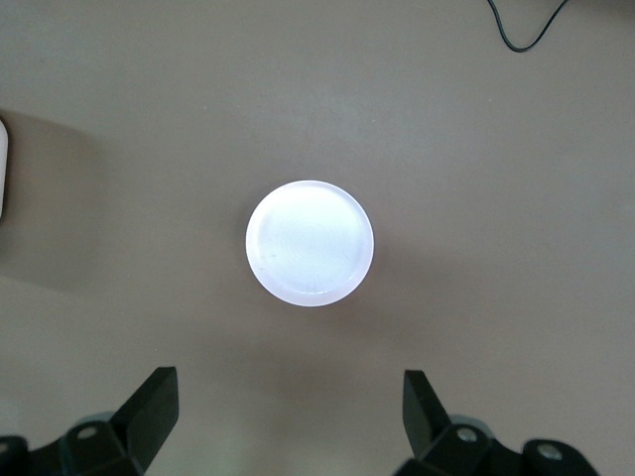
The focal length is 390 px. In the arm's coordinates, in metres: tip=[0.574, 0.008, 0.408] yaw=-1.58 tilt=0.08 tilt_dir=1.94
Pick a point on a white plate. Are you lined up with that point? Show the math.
White plate: pixel (309, 243)
Going straight down, the gripper lands at: (330, 240)
Error right in the image ~ -0.032 m
Error up in the image ~ -0.005 m
Image right, in the arm's axes = (cos(yaw), sin(yaw)) = (cos(-1.58), sin(-1.58)) = (-0.009, -1.000)
Image up, in the arm's axes = (-sin(yaw), cos(yaw)) = (1.000, -0.009)
Move = error right * image right + error up * image up = -0.032 * (-0.009, -1.000) + (-0.005) * (1.000, -0.009) = (-0.005, 0.032) m
New position = tip + move = (0.574, 0.008) + (-0.005, 0.032) = (0.569, 0.040) m
Length of the move = sqrt((-0.005)**2 + 0.032**2) = 0.032 m
Lined up (within 0.02 m)? 0.032 >= 0.02, so no
